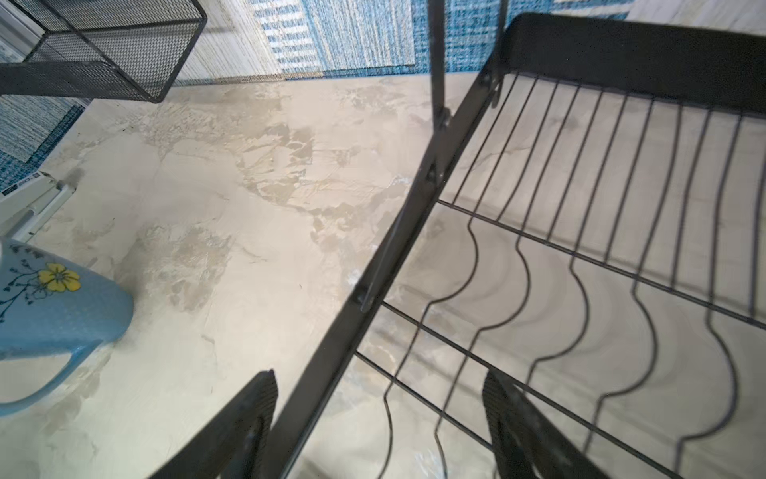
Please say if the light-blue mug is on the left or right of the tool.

Left

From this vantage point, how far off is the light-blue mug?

Approx. 8.6in

